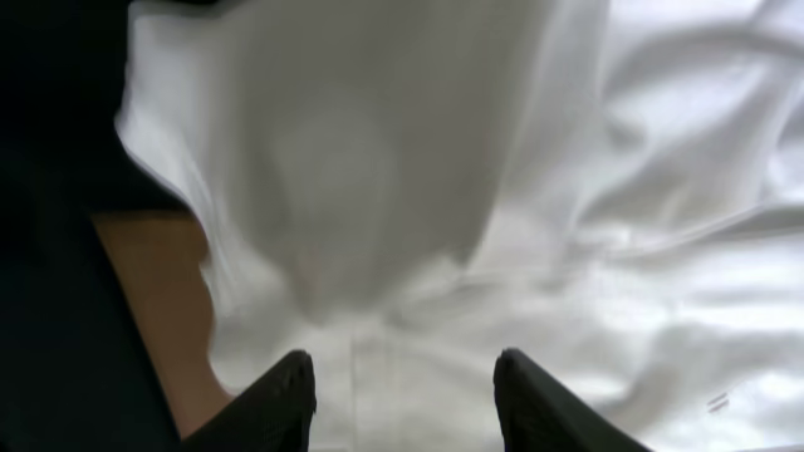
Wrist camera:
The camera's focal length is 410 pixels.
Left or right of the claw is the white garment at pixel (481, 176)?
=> right
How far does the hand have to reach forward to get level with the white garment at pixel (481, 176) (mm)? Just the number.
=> 71
